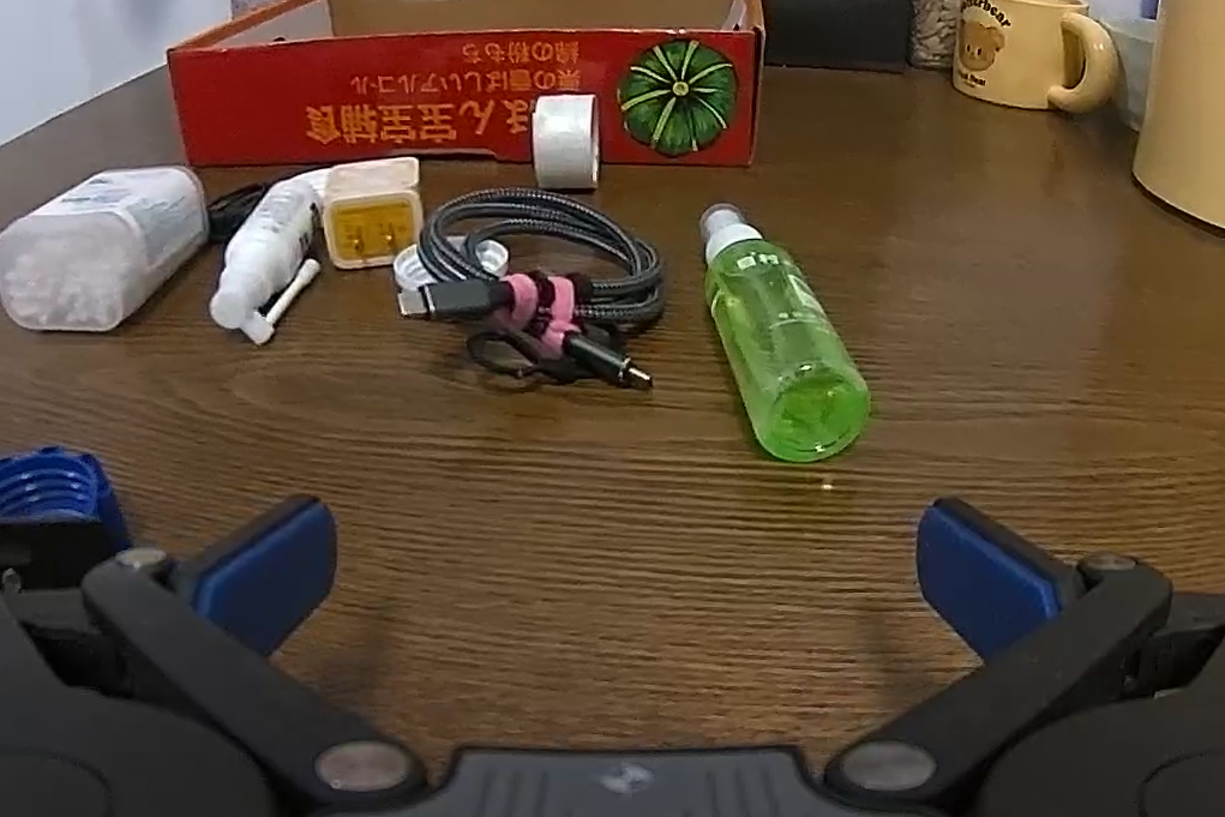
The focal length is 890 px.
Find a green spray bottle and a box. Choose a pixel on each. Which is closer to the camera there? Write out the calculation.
Green spray bottle: pixel (804, 394), depth ≈ 23.0 cm
Box: pixel (337, 74), depth ≈ 44.6 cm
Depths: 23.0 < 44.6
Closer: green spray bottle
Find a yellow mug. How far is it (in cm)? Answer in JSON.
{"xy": [1031, 47], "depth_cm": 55.1}
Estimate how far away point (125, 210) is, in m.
0.307
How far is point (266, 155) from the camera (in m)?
0.474
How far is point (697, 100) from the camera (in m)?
0.437
